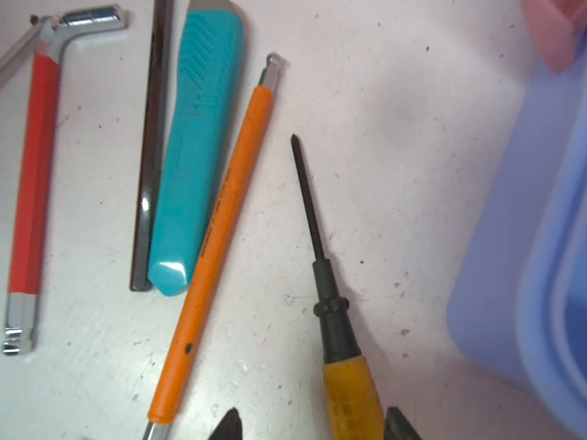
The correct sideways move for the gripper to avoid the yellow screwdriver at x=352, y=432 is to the left.
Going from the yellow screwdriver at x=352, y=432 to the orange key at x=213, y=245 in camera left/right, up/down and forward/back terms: 2.4 in left, 2.7 in up and 1.1 in forward.
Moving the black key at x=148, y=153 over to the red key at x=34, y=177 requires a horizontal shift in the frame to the left.
